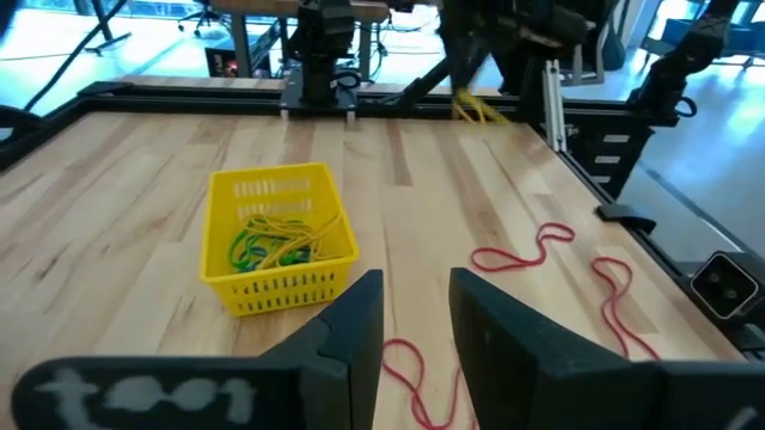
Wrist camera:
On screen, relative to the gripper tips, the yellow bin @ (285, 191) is higher.
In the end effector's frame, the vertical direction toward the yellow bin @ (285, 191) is down.
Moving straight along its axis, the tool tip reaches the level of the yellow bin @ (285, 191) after 289 mm.
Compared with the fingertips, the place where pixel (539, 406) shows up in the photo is lower.
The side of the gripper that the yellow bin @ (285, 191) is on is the left.
